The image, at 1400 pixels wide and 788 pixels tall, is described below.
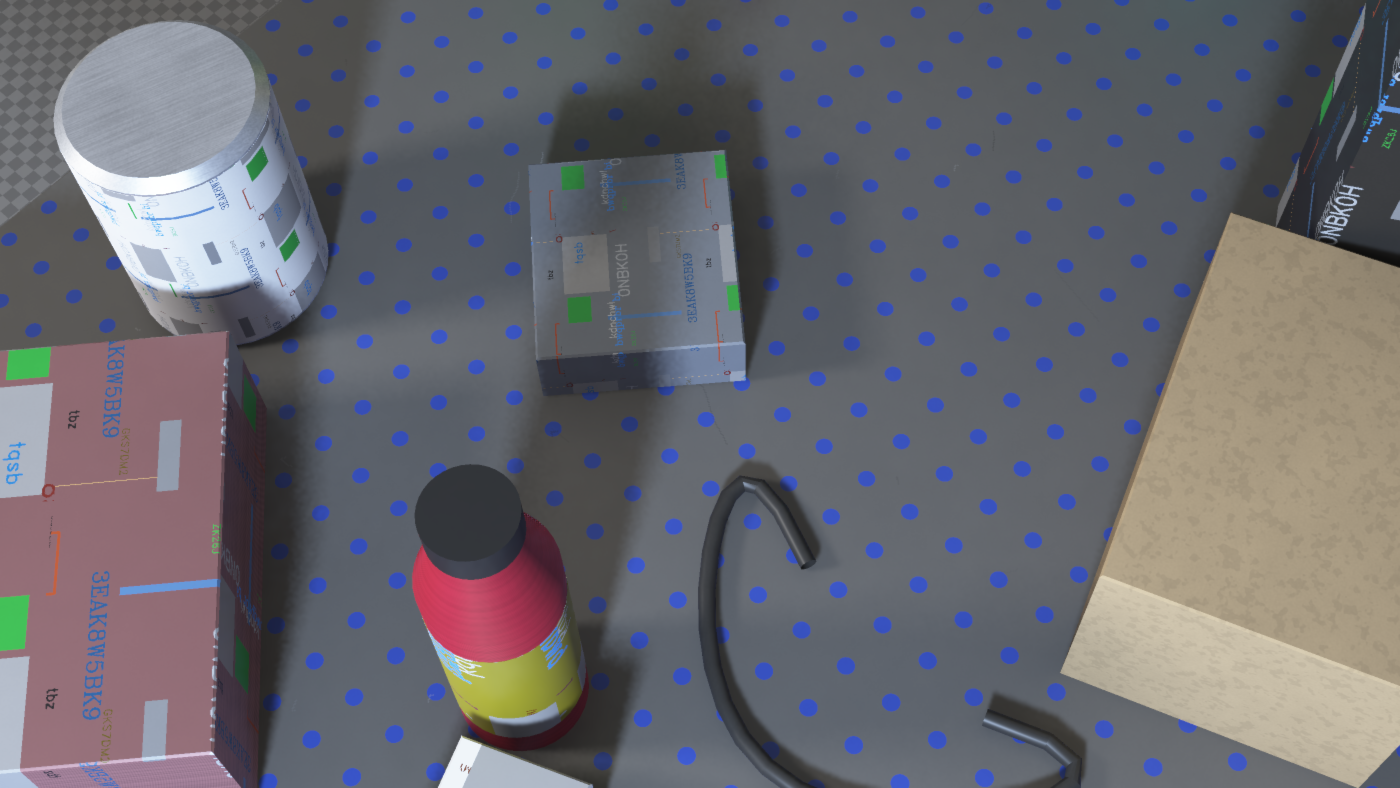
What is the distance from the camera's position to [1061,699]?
2.148 ft

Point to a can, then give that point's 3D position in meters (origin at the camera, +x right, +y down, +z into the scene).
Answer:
(194, 178), at (-0.169, -0.072, 0.636)

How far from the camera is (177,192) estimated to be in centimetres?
63.6

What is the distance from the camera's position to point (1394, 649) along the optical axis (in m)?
0.569

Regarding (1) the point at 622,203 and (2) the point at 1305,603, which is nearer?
(2) the point at 1305,603

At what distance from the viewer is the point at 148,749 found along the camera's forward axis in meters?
0.593

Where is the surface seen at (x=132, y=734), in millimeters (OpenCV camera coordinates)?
(-177, 106, 595)

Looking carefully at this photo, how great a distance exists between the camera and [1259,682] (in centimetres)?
59.9

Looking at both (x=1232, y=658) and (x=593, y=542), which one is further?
(x=593, y=542)

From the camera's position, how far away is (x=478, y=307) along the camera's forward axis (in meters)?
0.735

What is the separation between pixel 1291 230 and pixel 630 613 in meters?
0.280

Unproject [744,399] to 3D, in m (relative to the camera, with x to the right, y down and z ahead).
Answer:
(0.017, 0.002, 0.713)

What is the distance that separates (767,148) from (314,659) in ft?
0.886

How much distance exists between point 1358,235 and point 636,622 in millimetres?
279

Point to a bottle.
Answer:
(498,610)

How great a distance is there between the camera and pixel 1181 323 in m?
0.724

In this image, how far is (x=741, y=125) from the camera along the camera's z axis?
77.3 cm

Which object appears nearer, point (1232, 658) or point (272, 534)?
point (1232, 658)

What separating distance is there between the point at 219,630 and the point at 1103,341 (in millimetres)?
339
